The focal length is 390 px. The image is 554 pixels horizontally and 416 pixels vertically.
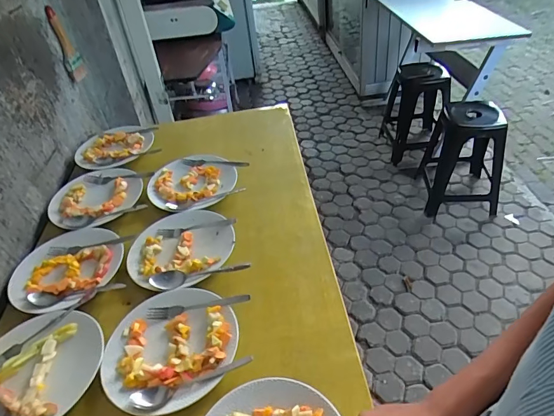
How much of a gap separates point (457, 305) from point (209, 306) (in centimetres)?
121.8

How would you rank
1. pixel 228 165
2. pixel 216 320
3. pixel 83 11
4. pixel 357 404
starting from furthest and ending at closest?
pixel 83 11
pixel 228 165
pixel 216 320
pixel 357 404

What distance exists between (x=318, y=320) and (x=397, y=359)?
2.952ft

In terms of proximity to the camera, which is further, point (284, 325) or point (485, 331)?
point (485, 331)

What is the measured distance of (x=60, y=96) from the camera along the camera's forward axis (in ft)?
3.632

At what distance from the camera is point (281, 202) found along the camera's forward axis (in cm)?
86.1

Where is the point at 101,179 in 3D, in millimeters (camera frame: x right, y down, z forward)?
(-427, -69, 987)

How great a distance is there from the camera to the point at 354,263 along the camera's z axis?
67.79 inches

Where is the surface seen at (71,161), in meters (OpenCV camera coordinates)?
(-0.557, -0.125, 1.101)

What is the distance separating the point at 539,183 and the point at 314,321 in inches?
94.54

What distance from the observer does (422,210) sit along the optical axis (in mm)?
1953

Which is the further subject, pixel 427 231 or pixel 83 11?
pixel 427 231

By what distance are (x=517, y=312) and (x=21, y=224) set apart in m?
1.635

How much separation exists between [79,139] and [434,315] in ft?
4.529

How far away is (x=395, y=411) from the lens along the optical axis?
393 millimetres

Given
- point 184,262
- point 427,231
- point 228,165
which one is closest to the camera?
point 184,262

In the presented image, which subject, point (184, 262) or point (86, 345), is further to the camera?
point (184, 262)

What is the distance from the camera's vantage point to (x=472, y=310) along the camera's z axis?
1.496 meters

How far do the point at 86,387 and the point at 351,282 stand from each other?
4.004 feet

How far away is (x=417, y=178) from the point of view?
2.150 meters

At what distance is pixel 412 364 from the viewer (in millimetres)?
1359

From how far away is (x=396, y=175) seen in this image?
220.7 centimetres

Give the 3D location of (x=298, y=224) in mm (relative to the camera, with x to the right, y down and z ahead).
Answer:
(45, 34, 811)
